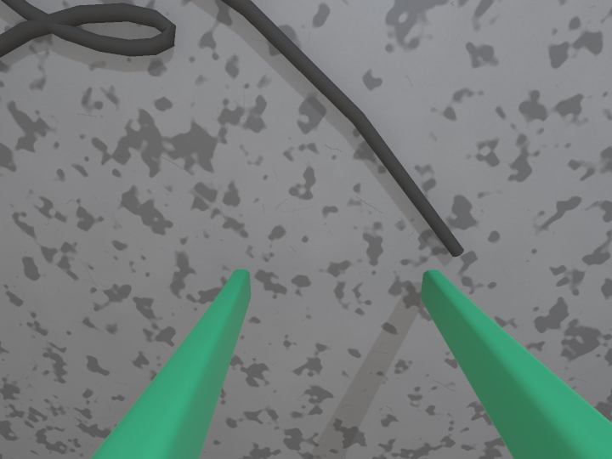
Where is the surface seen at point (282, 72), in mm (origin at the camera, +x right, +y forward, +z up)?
(-8, 113, 54)

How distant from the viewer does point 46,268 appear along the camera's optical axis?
143mm

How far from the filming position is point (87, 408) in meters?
0.170

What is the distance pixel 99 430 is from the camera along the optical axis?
0.575 ft

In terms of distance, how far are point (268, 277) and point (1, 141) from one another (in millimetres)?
114

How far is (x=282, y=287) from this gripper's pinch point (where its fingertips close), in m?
0.024

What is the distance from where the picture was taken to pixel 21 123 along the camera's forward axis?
123 mm

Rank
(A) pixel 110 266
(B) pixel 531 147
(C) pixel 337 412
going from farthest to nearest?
(C) pixel 337 412, (A) pixel 110 266, (B) pixel 531 147

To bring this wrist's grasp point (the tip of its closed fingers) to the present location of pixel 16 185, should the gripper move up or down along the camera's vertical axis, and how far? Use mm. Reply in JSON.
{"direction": "up", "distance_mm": 39}

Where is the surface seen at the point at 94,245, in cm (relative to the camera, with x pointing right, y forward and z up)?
(-8.9, 13.8, -0.7)

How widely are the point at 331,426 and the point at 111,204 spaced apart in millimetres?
146

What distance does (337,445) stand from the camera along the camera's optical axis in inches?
6.73

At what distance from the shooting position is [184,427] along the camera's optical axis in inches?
2.48

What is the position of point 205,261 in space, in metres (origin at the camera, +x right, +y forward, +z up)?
(-0.042, 0.139, -0.013)

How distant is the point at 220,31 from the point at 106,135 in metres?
0.057

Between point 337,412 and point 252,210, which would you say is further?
point 337,412

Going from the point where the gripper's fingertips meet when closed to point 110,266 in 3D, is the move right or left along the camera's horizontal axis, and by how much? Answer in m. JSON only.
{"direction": "left", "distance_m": 0.096}

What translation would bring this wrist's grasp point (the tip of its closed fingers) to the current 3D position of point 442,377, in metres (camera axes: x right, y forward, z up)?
(0.051, 0.021, -0.047)

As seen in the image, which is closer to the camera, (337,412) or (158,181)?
(158,181)

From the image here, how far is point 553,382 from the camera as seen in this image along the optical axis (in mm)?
69

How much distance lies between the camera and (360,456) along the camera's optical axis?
0.566 ft

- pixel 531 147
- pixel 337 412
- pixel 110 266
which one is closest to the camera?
pixel 531 147

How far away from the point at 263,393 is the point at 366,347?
0.185 feet

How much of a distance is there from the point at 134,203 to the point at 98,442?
141 millimetres

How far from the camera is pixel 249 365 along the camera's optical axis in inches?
6.14

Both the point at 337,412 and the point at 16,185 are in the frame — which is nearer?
the point at 16,185

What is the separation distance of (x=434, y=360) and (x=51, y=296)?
0.175 m
